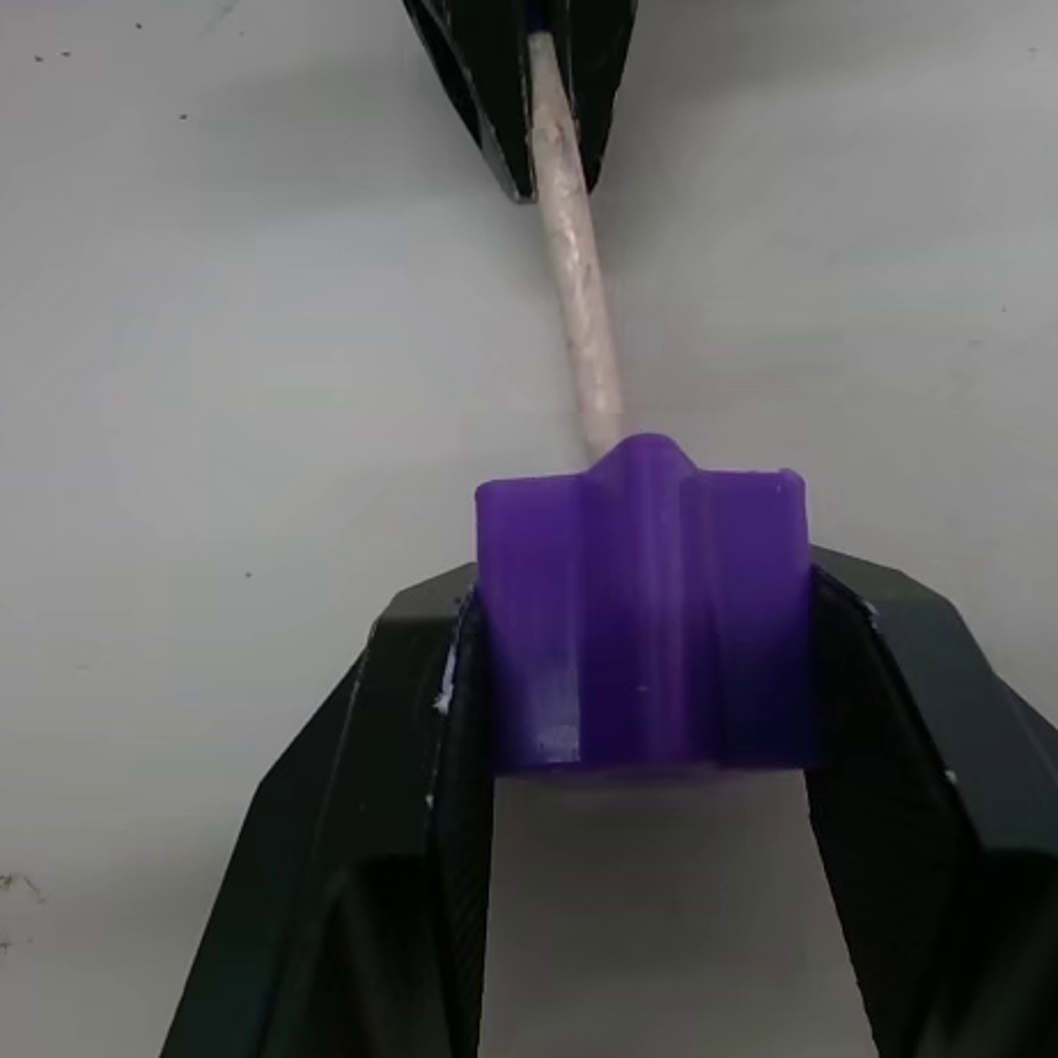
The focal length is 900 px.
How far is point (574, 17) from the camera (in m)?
0.100
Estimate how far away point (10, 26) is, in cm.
13.6
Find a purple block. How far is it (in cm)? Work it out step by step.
Position in the image: (646, 579)
Endpoints: (640, 437), (649, 769)
Apparent size = √((649 − 640)² + (769 − 437)²) = 332 px
Actual size ≈ 2.9 cm
Depth = focal length × actual size ÷ apparent size = 900 × 2.9 ÷ 332 = 7.9 cm
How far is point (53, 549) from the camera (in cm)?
10.5
